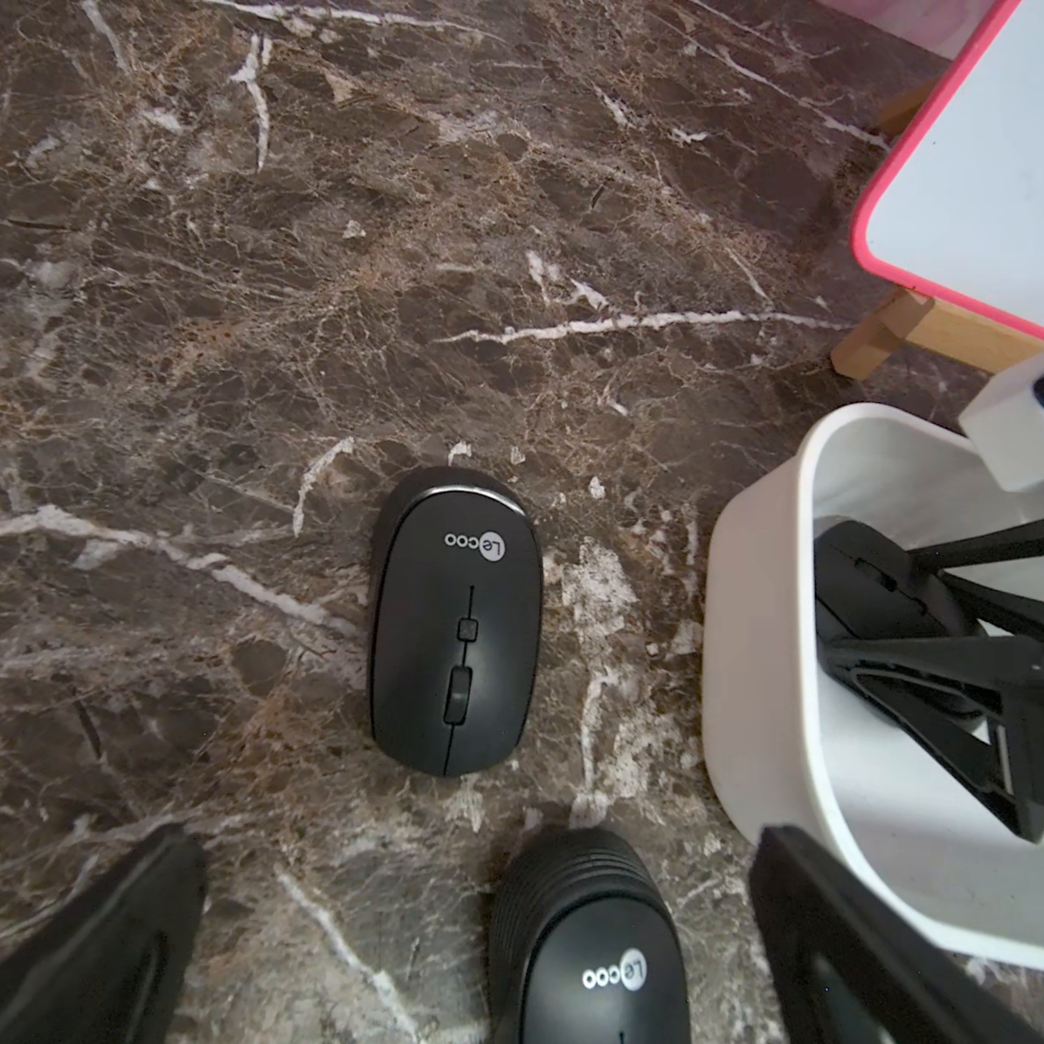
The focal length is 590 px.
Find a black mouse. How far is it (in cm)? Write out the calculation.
Location: (459, 565)
Edges: (370, 618), (540, 624)
Size in pixels = √((540 − 370)² + (624 − 618)²) = 170 px
True size ≈ 5.5 cm
Depth = focal length × true size / size in pixels = 590 × 5.5 / 170 = 19.1 cm
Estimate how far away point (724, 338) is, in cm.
29.9
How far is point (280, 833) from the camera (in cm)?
17.8
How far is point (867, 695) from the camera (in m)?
0.251
